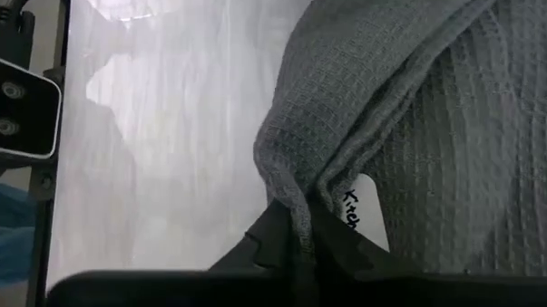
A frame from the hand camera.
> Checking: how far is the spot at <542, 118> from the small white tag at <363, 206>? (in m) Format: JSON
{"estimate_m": 0.07}
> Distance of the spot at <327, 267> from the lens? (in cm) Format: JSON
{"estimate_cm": 7}
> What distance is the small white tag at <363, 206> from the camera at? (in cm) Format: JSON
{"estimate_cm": 10}
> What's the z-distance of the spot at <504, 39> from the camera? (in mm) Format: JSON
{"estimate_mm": 106}
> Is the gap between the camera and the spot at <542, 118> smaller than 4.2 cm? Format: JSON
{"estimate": false}
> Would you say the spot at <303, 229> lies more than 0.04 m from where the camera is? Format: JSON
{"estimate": true}
